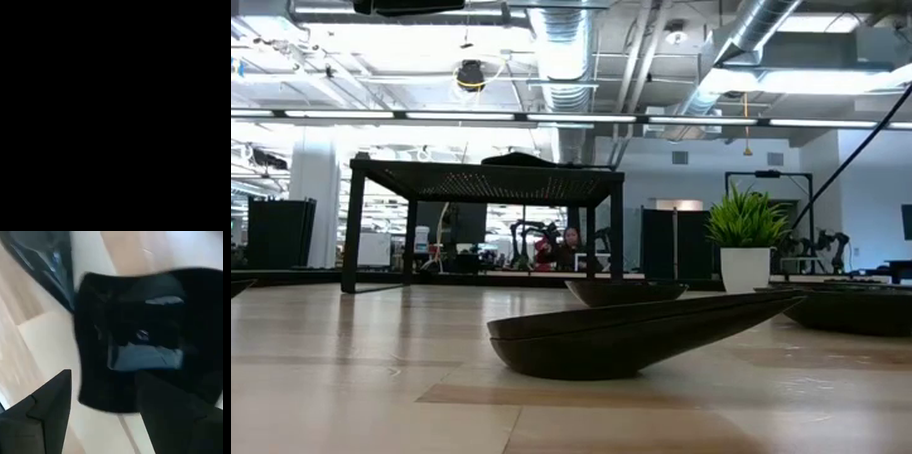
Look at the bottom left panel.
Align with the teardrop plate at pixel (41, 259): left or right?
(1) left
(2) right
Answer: (1)
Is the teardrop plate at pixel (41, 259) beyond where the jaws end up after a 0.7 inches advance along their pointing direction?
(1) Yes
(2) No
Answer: (1)
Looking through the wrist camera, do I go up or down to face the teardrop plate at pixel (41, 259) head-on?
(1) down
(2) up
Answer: (2)
